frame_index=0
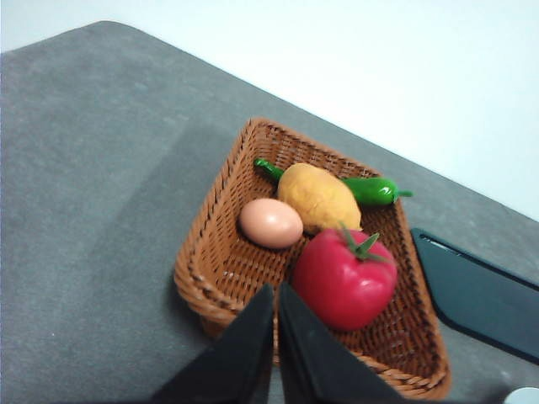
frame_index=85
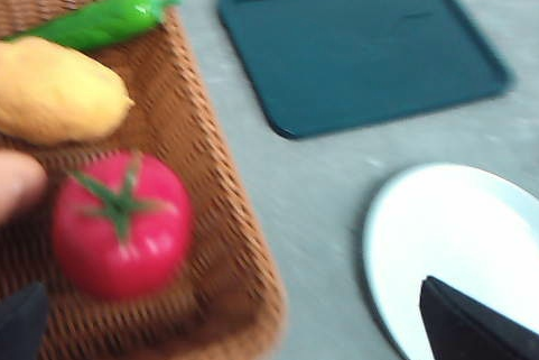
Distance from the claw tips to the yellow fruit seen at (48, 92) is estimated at 8.9 inches.
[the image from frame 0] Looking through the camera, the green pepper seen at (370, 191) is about 16.6 inches away.
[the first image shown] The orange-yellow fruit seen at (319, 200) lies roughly 9.7 inches from the fingertips.
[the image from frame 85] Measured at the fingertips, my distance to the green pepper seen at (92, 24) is 11.0 inches.
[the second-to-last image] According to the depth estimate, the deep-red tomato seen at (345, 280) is 10.6 inches from the camera.
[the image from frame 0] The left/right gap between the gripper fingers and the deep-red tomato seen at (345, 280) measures 1.9 inches right.
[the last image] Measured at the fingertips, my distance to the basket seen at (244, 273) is 6.7 inches.
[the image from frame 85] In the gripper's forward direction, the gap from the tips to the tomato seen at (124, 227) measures 5.0 inches.
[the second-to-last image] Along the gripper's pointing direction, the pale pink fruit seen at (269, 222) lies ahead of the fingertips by 7.8 inches.
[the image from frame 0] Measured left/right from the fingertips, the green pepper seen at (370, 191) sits 4.1 inches right.
